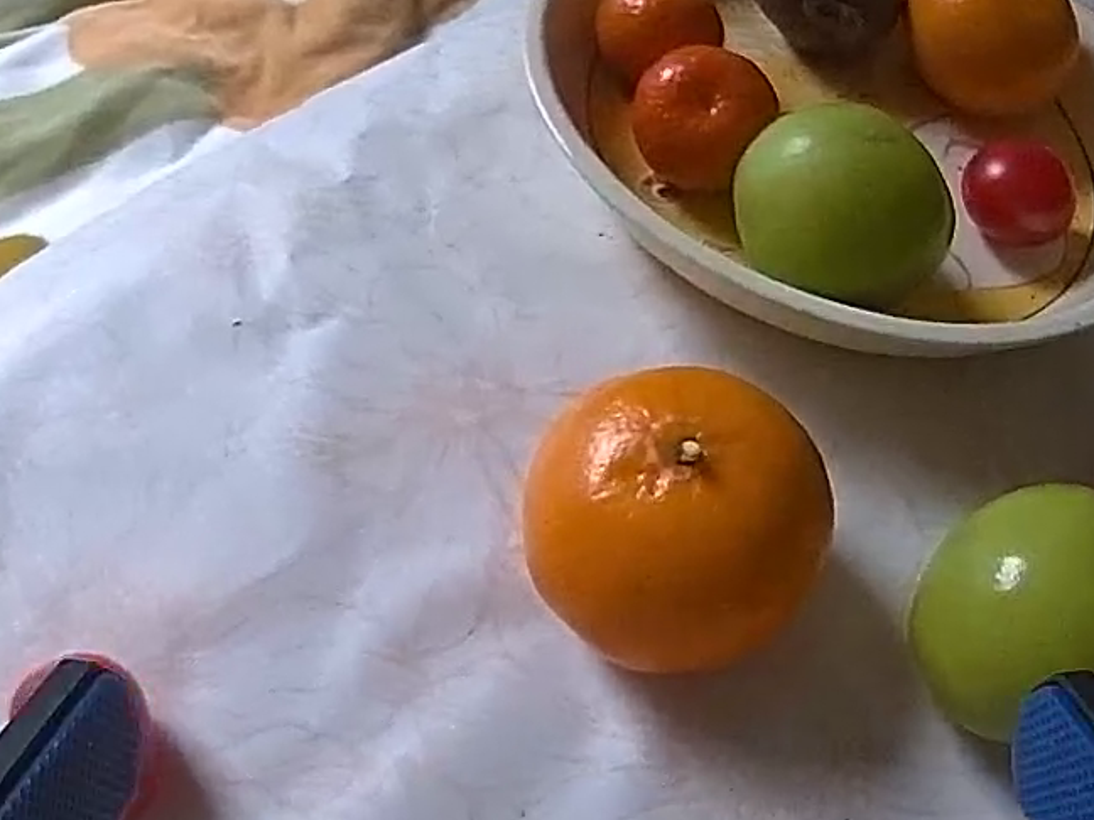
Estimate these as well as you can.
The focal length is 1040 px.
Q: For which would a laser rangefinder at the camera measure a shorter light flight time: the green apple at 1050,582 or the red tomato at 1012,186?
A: the green apple
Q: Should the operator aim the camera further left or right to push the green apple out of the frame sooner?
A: left
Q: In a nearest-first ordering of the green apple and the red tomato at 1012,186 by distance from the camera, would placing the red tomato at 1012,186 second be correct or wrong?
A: correct
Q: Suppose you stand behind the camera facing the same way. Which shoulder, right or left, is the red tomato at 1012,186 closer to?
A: right
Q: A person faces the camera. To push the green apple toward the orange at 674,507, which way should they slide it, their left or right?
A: right
